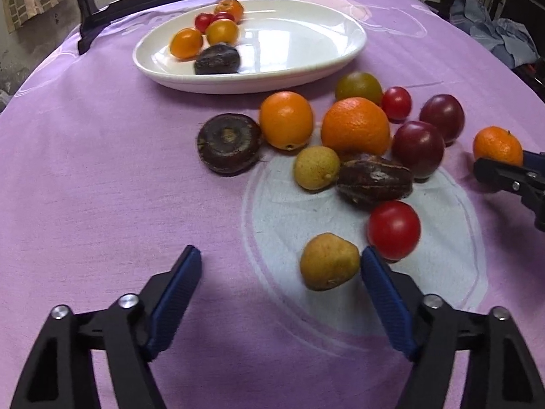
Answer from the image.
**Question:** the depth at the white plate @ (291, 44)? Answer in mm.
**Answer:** Looks like 269mm.

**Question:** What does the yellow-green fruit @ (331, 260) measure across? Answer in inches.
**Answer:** 1in, roughly.

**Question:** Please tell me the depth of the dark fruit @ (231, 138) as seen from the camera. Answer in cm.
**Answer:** It's 16cm away.

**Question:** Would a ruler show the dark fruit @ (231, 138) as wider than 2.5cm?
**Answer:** Yes

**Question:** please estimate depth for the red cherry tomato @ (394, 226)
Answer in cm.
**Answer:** 12cm or so.

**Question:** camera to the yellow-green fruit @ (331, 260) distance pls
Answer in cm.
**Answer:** It's about 11cm away.

